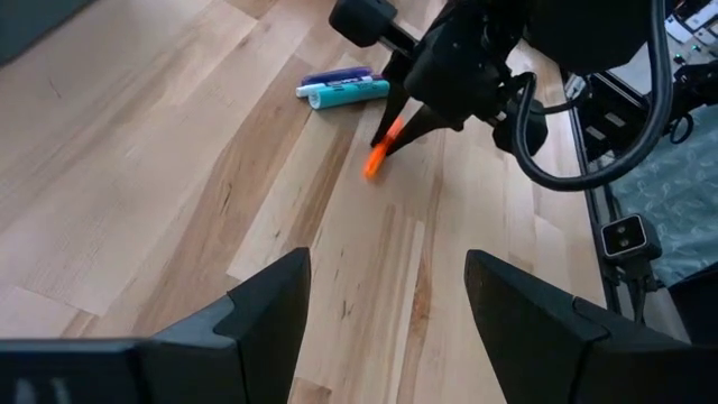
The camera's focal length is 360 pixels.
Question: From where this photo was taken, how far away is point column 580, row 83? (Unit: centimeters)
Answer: 63.6 centimeters.

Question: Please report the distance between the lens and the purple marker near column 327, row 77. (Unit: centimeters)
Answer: 35.0 centimeters.

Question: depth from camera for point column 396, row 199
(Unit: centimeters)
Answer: 32.5 centimeters.

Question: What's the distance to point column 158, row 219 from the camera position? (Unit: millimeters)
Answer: 226 millimeters.

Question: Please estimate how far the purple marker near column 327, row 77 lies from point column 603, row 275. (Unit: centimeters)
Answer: 36.9 centimeters.

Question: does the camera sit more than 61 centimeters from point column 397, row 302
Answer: No.

